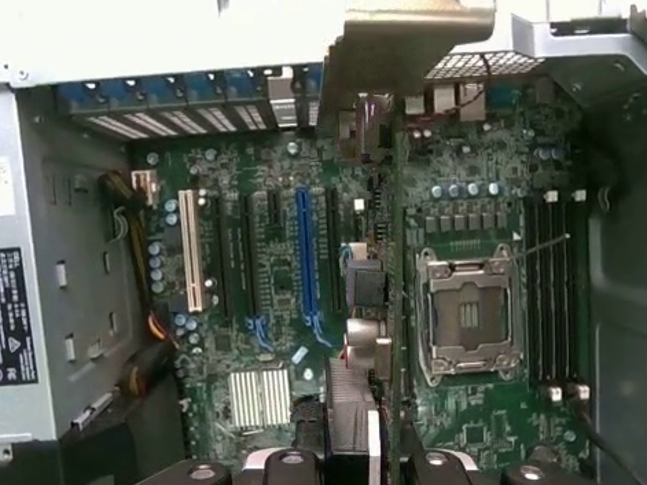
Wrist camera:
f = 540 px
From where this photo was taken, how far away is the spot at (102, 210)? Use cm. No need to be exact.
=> 33
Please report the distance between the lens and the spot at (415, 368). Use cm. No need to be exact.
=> 40
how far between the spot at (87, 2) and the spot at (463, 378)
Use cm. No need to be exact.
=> 39
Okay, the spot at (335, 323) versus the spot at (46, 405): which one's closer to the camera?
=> spot at (46, 405)
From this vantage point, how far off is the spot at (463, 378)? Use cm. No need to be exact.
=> 40
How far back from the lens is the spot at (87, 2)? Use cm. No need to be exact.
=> 40
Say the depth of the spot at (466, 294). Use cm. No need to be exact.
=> 39
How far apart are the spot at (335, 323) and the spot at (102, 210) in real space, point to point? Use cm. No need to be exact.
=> 18
